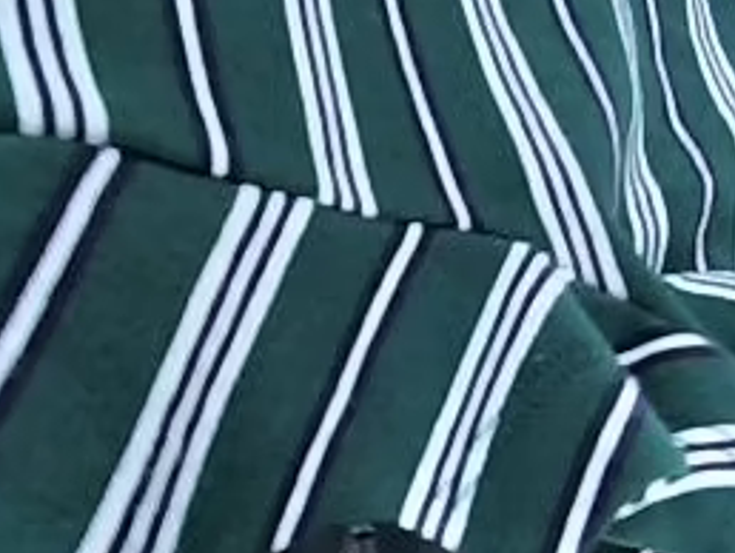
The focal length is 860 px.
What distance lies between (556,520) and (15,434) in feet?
0.23

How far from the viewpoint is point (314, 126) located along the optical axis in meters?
0.13

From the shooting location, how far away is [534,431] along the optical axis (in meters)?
0.12

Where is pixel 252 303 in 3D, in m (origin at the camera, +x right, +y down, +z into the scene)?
(-0.014, 0.003, 0.110)

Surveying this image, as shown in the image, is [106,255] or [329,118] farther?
[329,118]

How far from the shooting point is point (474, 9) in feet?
0.55

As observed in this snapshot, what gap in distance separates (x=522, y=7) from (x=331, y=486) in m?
0.11

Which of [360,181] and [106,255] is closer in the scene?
[106,255]

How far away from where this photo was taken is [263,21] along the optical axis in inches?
5.25

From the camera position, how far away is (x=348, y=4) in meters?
0.15

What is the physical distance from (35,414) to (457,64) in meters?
0.10

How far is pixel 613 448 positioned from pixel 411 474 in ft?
0.10

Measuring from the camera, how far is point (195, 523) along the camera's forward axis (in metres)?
0.09

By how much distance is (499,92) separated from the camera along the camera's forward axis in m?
0.16

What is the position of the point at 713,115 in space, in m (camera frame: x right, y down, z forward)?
(0.076, -0.033, 0.216)

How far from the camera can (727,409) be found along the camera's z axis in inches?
5.30

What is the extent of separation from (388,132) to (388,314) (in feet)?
0.11

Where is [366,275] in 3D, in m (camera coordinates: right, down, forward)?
(0.000, 0.000, 0.122)

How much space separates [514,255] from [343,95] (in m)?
0.04

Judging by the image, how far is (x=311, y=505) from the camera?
4.02 inches
